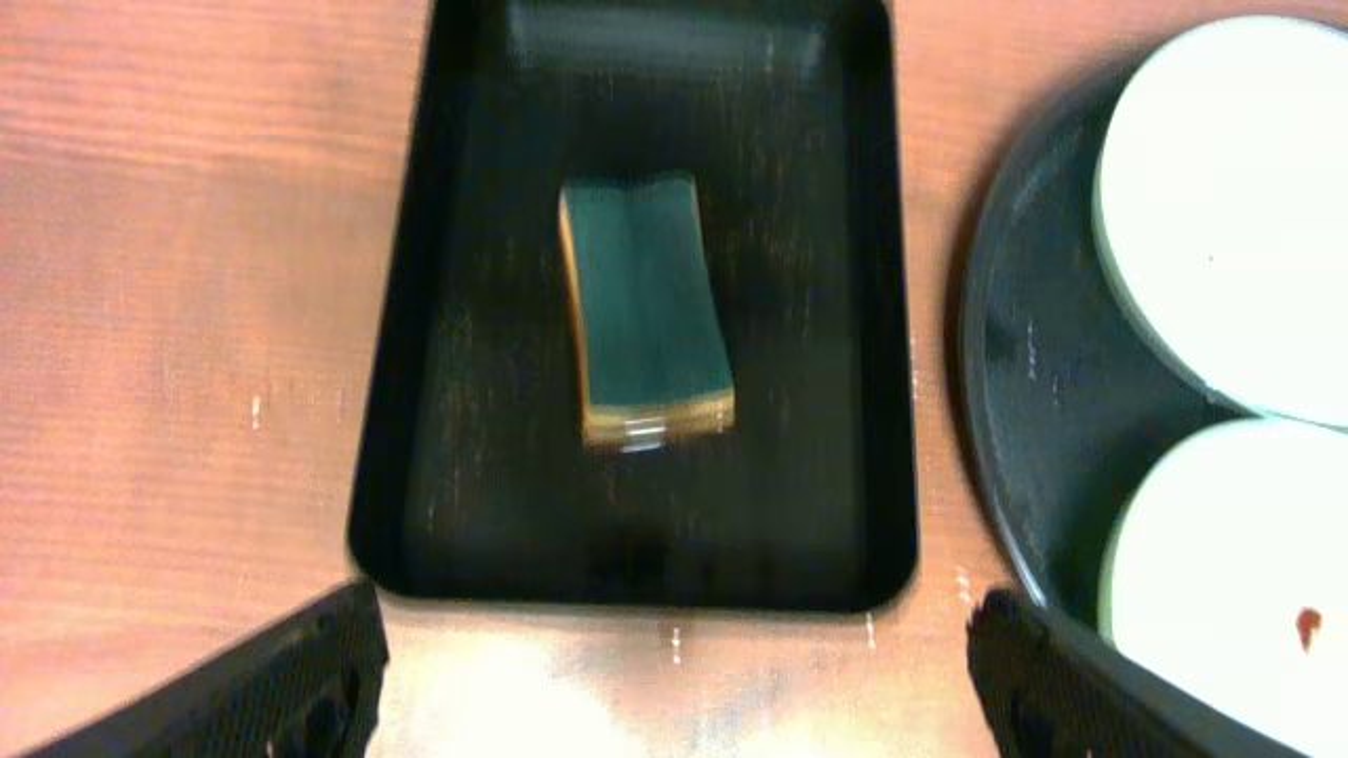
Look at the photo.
Q1. After a pan to centre the tray seen at [1035, 361] that stops halfway, on which side of centre does the tray seen at [1035, 361] remain, right or left?
A1. Right

Q2. If x were measured rightward from the left edge, which of the tray seen at [1035, 361] and the image centre would have the higher x, the centre or the object?
A2. The object

